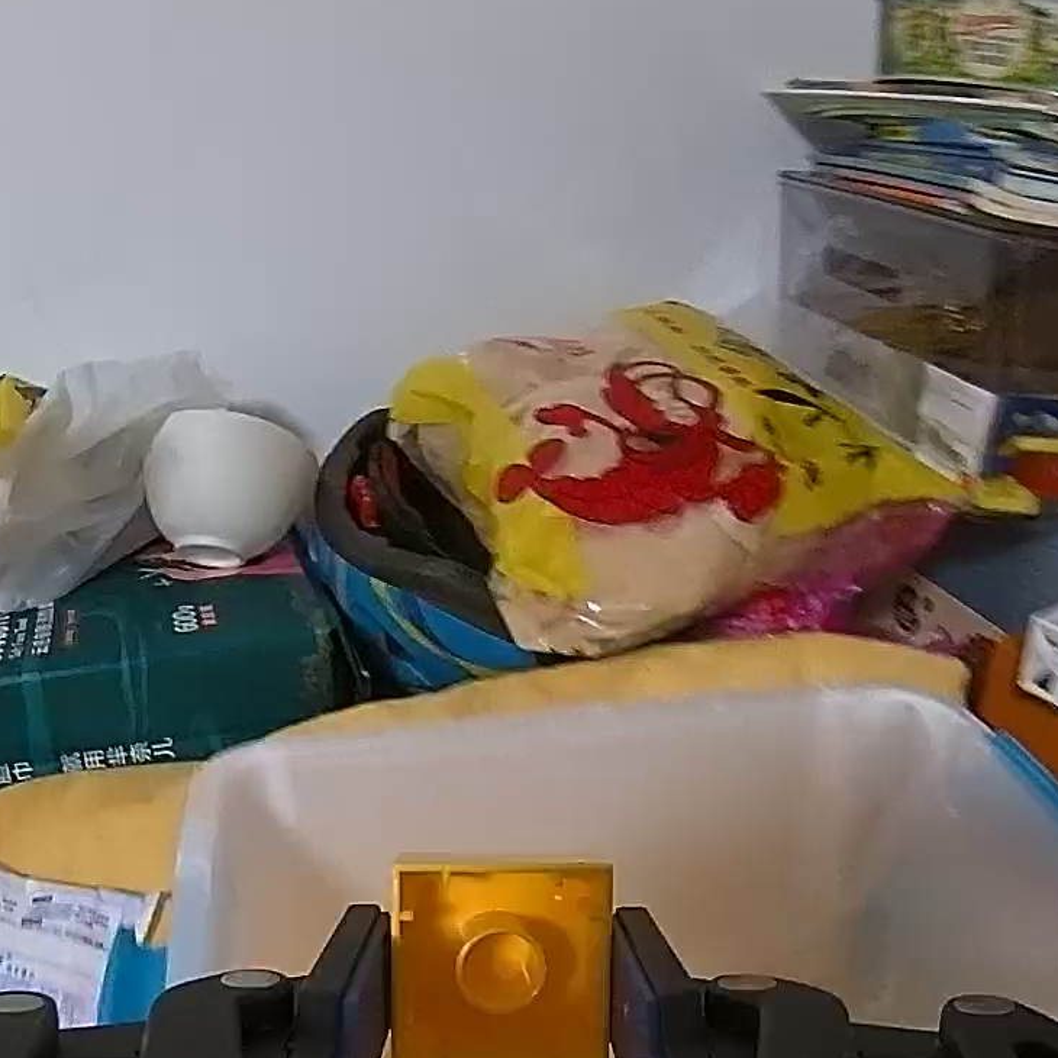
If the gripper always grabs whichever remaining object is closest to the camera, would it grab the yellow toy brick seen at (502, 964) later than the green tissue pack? no
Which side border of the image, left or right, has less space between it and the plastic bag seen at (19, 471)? left
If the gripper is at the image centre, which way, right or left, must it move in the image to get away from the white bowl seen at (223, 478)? right
